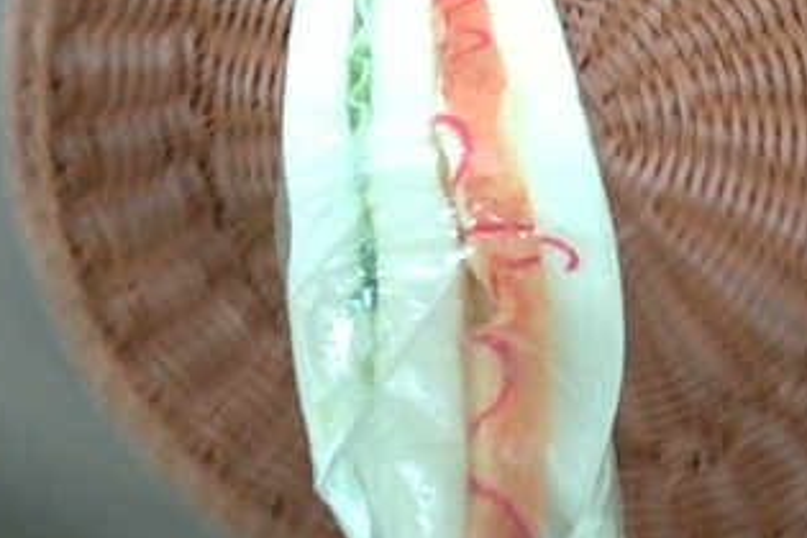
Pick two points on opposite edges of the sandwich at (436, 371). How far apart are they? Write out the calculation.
Actual span ≈ 5.4 cm
Edges: (301, 396), (624, 337)
Span in pixels = √((624 − 301)² + (396 − 337)²) = 328 px
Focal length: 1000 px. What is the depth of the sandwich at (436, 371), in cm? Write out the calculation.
Distance from the camera = focal length × actual span ÷ span in pixels = 1000 × 5.4 ÷ 328 = 16.5 cm
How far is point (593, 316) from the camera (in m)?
0.167
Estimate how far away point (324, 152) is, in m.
0.186
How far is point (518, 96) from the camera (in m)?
0.184
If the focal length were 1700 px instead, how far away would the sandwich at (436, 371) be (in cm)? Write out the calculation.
Distance from the camera = focal length × actual span ÷ span in pixels = 1700 × 5.4 ÷ 328 = 28.0 cm
